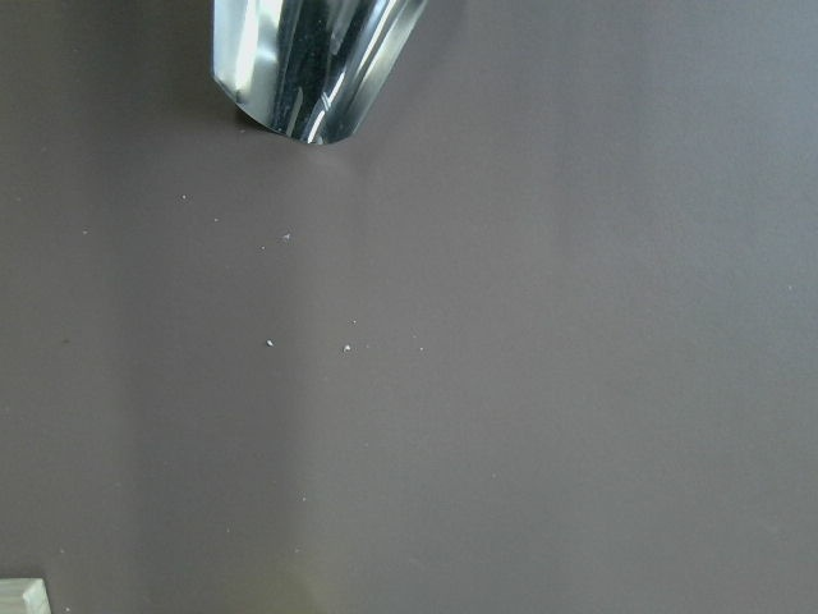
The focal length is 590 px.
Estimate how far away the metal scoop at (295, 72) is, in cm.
26.5
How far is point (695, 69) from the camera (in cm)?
27.4
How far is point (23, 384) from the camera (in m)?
0.311
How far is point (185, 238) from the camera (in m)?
0.295
